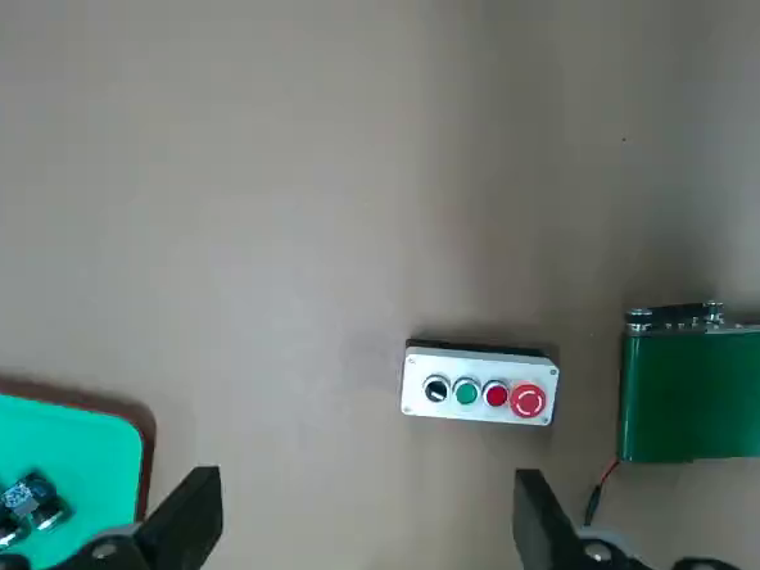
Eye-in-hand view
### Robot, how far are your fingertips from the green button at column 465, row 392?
15.6 inches.

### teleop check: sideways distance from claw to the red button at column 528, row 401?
Right 5.6 inches.

